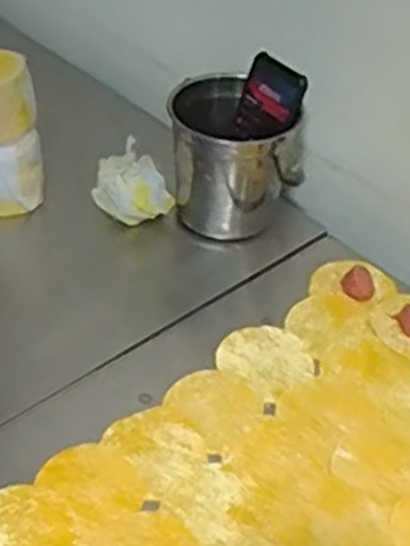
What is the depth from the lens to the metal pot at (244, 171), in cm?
85.7
